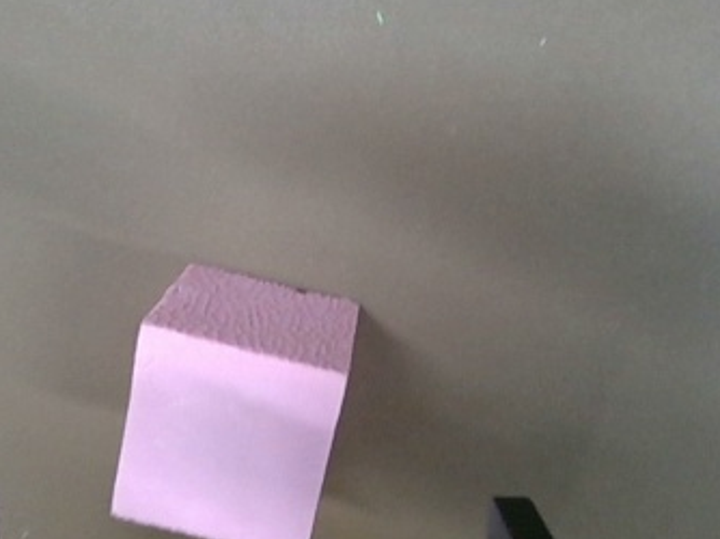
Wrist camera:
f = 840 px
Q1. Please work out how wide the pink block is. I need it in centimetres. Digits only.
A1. 5.9

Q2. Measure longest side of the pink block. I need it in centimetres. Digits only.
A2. 8.3

